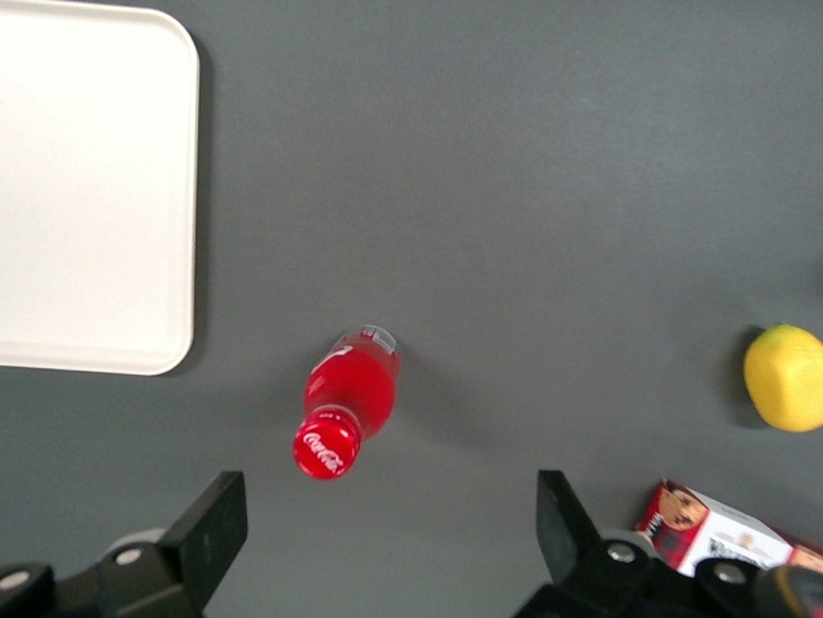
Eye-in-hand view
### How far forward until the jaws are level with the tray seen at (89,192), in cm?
23.2

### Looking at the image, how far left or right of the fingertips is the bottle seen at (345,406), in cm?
left: 2.6

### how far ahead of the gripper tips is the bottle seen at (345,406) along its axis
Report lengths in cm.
8.9

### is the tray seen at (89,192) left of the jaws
yes

